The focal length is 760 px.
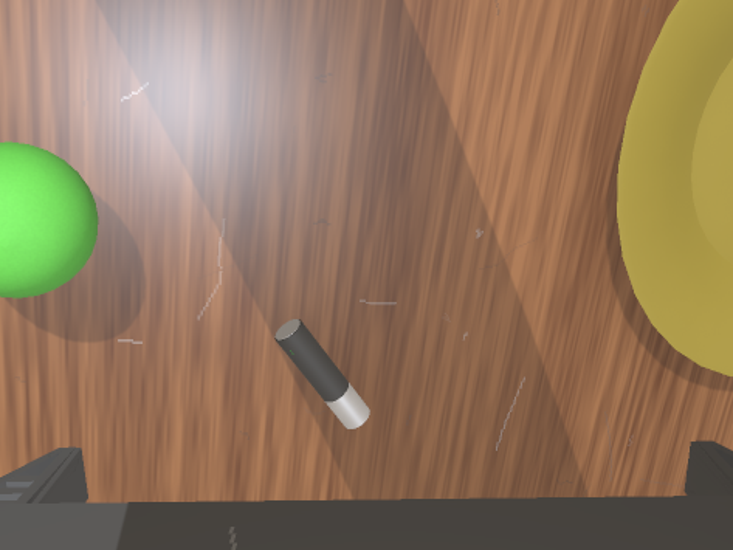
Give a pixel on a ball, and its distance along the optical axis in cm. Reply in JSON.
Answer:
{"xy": [11, 220], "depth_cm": 18.2}

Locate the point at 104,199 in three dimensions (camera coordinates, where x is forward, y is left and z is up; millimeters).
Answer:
(224, 76, 22)

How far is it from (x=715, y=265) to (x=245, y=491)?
0.20 metres

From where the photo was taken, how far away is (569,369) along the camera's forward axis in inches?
11.53

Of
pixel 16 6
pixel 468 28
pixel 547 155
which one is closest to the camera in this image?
pixel 16 6

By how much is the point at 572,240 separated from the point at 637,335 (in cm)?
5.4

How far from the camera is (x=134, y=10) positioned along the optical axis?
0.692 ft

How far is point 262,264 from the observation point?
24.4 cm

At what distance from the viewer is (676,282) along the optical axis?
0.911ft

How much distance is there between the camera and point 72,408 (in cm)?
24.2

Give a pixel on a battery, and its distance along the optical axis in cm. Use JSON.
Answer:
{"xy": [323, 374], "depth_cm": 25.1}

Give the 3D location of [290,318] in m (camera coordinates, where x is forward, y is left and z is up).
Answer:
(0.253, 0.025, -0.014)

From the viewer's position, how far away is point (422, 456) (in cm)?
28.6

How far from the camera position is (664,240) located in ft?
0.89

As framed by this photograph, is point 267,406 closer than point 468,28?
No

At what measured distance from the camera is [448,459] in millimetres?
290

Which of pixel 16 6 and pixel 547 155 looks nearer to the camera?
pixel 16 6

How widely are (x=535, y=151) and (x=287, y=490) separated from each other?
149mm

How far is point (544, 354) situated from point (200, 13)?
0.17m
